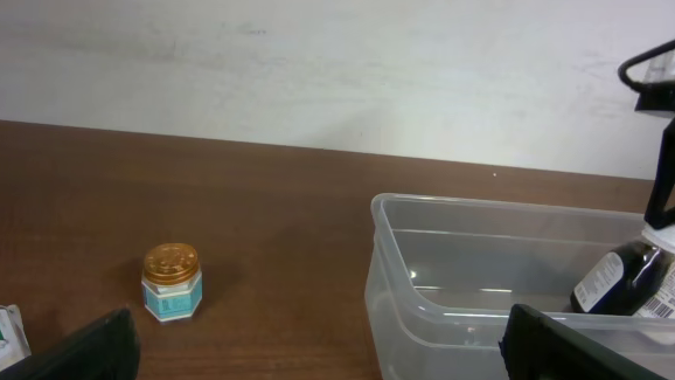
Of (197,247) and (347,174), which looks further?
(347,174)

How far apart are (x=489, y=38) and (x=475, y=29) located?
0.090 ft

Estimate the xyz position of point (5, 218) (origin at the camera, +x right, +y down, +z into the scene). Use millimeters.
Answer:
(-333, 28, 364)

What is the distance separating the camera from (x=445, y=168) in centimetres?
64.6

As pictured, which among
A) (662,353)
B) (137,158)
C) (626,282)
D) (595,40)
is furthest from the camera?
(595,40)

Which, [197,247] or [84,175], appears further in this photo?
[84,175]

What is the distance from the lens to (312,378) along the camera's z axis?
0.884 feet

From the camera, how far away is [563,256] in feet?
1.192

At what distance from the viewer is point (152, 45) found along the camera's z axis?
0.529 meters

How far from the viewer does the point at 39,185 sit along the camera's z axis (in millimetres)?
421

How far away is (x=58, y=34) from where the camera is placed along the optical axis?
0.506 meters

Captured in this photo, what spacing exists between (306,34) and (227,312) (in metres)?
0.409

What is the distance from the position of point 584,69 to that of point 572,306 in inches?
17.72

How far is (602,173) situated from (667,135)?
0.506m

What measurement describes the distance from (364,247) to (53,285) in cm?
28.9

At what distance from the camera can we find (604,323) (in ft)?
0.736

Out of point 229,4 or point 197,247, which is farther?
point 229,4

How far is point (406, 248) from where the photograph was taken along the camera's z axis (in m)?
0.340

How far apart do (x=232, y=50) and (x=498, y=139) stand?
1.530 feet

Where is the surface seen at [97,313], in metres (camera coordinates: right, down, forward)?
(-0.186, 0.096, 0.285)

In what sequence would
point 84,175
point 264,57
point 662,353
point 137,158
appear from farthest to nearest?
point 264,57 > point 137,158 > point 84,175 > point 662,353

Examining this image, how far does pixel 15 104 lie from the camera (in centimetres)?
54.1

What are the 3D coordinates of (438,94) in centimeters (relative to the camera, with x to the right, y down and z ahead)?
(16.3, -15.5, 62.1)
